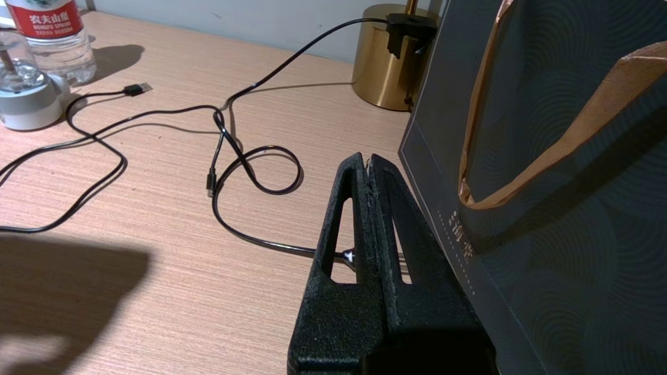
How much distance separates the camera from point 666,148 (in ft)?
0.51

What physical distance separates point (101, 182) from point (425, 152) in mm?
309

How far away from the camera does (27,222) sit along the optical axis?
32.2cm

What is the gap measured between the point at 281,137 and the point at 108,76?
0.24 m

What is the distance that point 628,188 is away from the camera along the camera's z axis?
173mm

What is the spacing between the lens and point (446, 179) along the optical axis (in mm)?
337

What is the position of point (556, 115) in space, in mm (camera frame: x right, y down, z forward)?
(126, -41, 215)

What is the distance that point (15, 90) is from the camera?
1.226 feet

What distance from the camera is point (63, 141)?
0.39m

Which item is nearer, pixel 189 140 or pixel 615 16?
pixel 615 16

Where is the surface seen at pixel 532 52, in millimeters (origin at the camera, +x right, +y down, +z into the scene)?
(121, -82, 230)

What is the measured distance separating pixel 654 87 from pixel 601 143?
1.34 inches

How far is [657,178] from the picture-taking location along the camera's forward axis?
0.16m

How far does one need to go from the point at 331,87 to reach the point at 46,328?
406 mm

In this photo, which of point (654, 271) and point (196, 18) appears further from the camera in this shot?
point (196, 18)

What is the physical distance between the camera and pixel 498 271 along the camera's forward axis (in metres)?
0.27

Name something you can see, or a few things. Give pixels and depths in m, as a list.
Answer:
- dark paper bag (576, 214): 0.203 m

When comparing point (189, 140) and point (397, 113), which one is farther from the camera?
point (397, 113)
